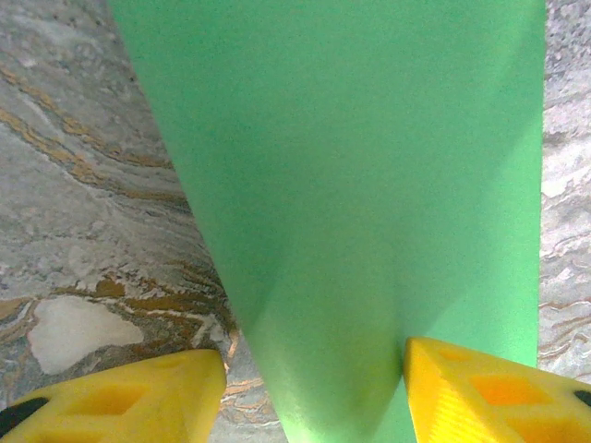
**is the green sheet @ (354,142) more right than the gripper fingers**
Yep.

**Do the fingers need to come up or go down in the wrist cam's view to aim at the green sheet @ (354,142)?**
Up.

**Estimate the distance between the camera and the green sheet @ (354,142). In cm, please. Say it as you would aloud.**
Eight centimetres.

